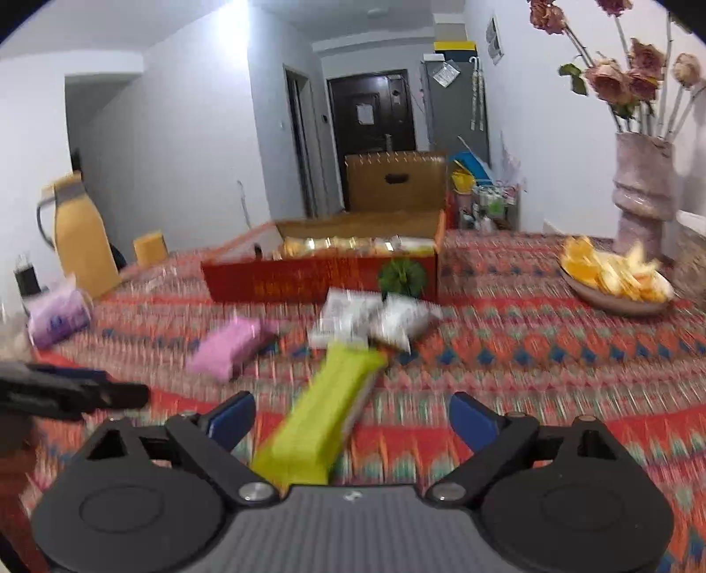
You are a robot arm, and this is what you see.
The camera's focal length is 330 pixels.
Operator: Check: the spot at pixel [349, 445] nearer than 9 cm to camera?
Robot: no
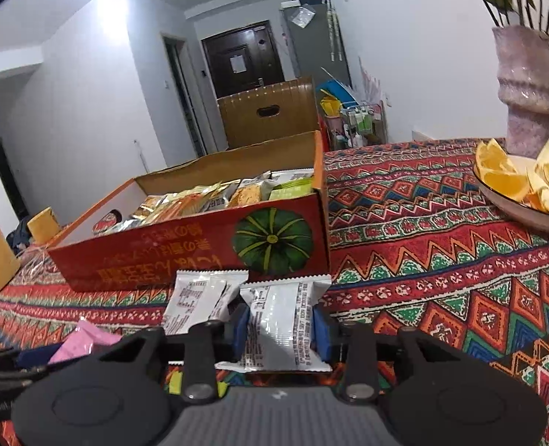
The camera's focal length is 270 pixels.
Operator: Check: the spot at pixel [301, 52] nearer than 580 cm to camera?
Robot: yes
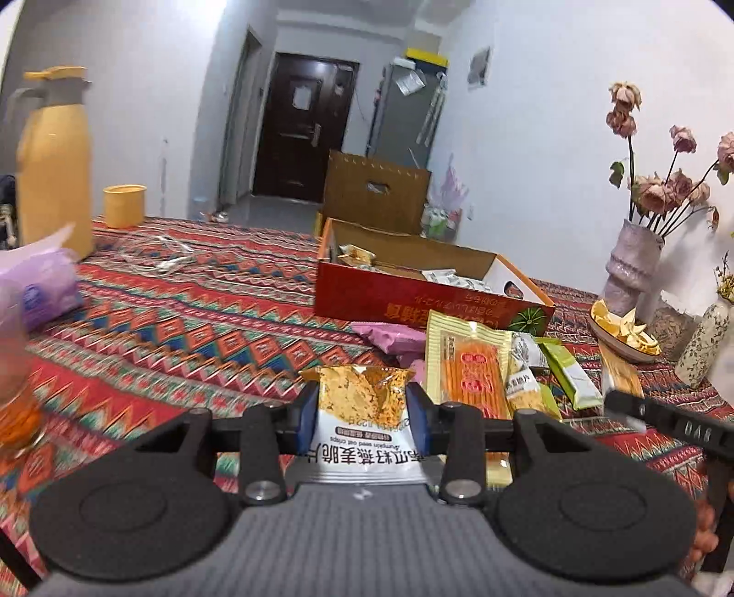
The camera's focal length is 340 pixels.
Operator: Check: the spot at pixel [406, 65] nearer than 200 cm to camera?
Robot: no
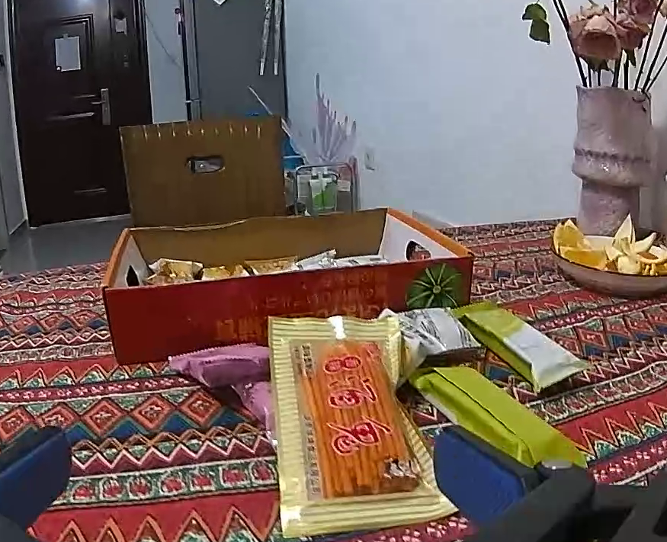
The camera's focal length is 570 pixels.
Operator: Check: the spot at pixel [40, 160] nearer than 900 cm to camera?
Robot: yes
